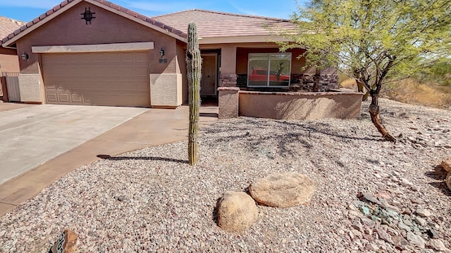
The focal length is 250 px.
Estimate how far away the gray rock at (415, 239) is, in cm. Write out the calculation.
Endpoints: (406, 235), (425, 243)
Physical size ≈ 22.1 cm
Size in the image = sqrt((425 - 406)^2 + (243 - 235)^2) = 21 px
Distance from the camera = focal length * physical size / size in the image = 250 * 22.1 / 21 = 263.1 cm
